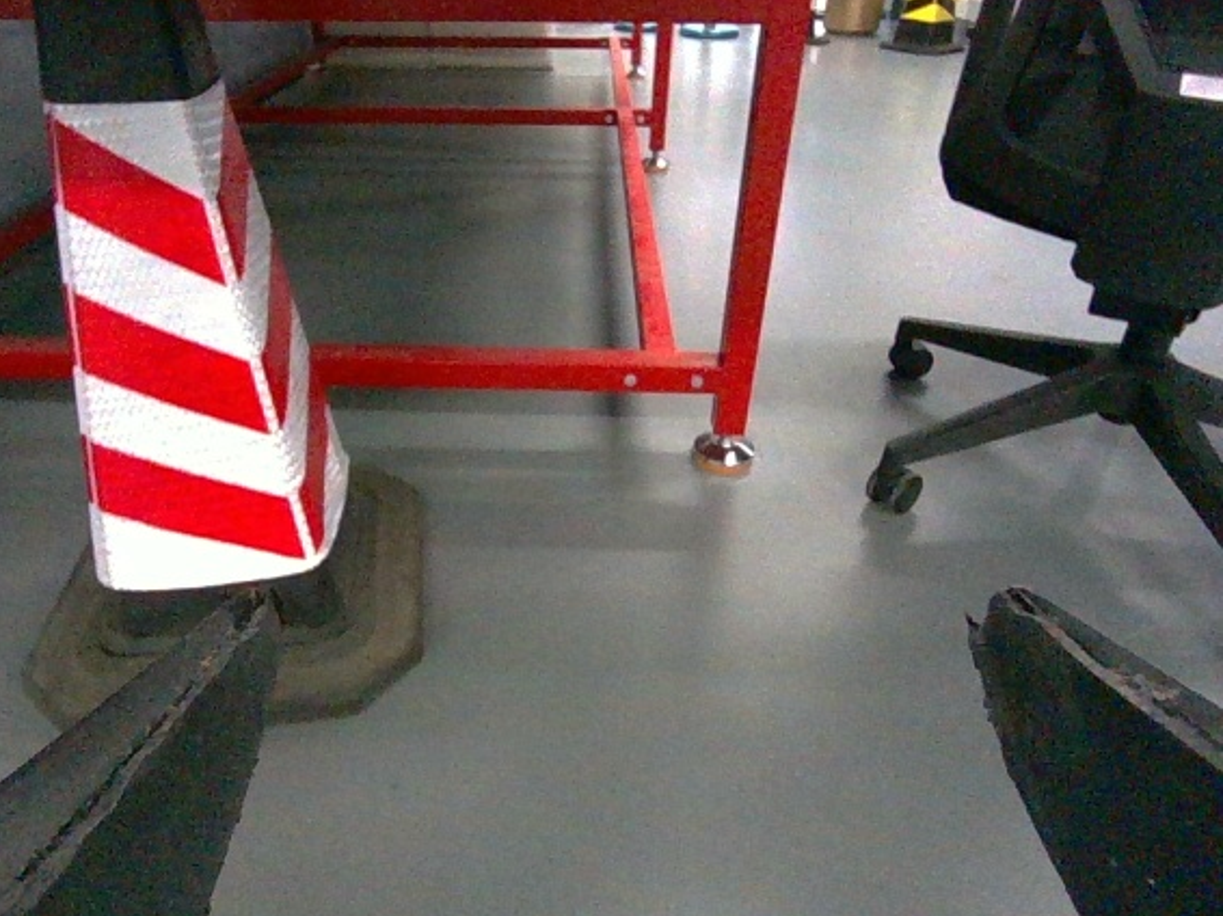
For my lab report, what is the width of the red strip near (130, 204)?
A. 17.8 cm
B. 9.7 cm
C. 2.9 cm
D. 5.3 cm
D

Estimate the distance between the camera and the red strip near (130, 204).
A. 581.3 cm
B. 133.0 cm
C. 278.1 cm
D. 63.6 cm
D

